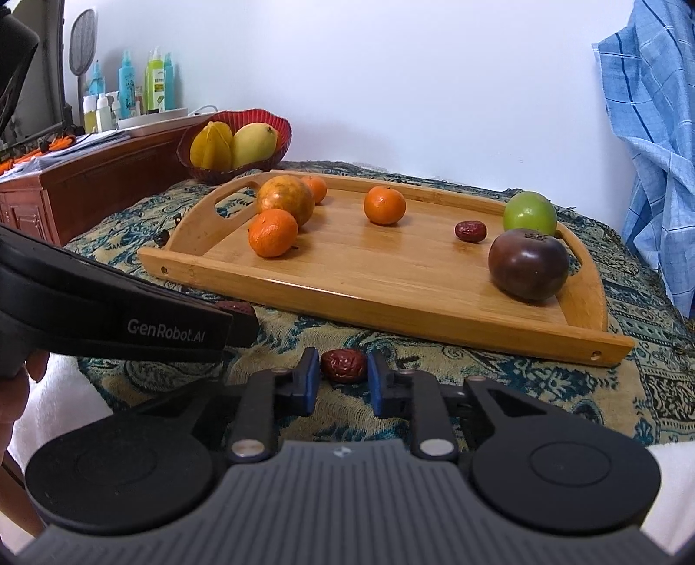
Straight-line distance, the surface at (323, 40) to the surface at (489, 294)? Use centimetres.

About 66.4 cm

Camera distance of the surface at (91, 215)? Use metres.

About 0.412 m

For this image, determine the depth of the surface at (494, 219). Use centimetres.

About 35.6 cm

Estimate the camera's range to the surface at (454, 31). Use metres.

About 0.496 m

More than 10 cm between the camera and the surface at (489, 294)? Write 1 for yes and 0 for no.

1

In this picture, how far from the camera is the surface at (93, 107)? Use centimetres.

About 50.7 cm

